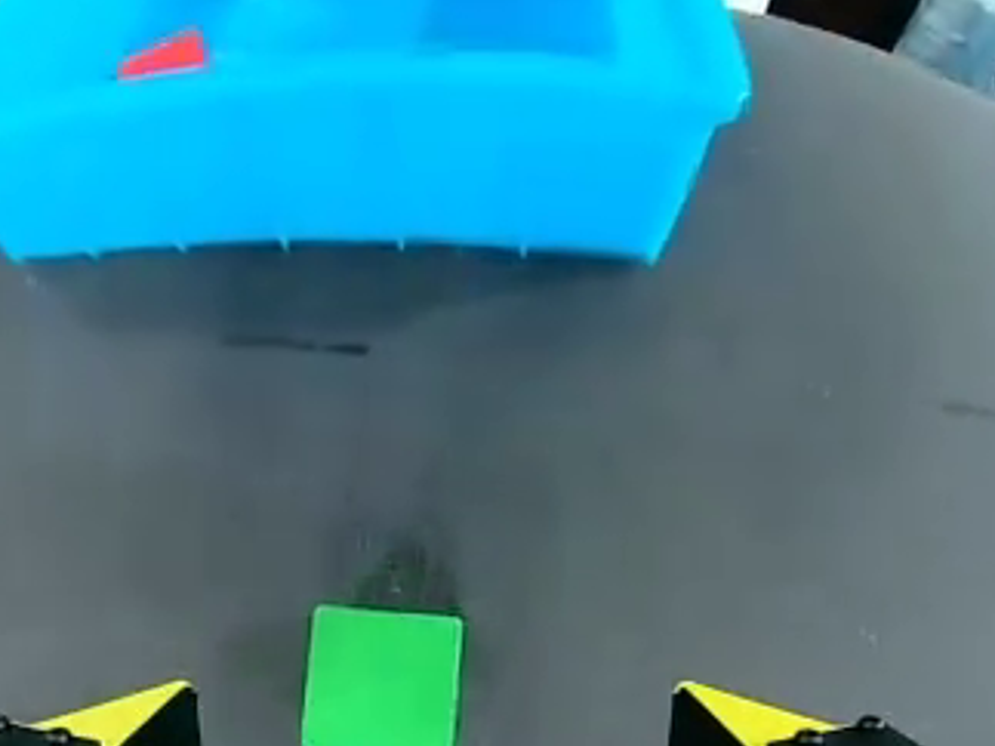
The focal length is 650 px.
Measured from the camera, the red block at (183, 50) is one hundred sixty-four millimetres away.
